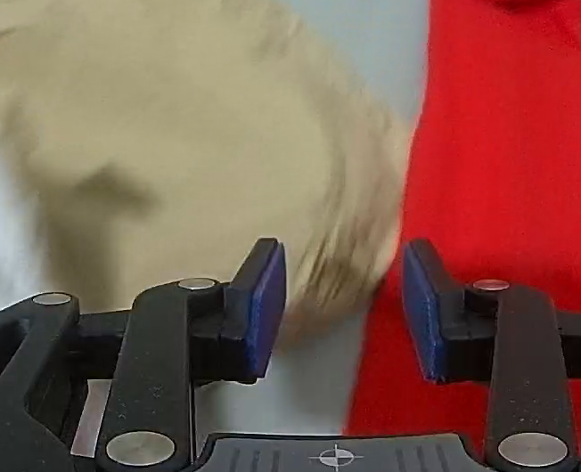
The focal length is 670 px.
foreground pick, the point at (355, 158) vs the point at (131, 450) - The point at (131, 450)
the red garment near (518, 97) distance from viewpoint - 0.36 meters
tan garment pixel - (117, 61)
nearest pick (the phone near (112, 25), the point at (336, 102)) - Phone not visible
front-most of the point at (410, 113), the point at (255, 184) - The point at (255, 184)
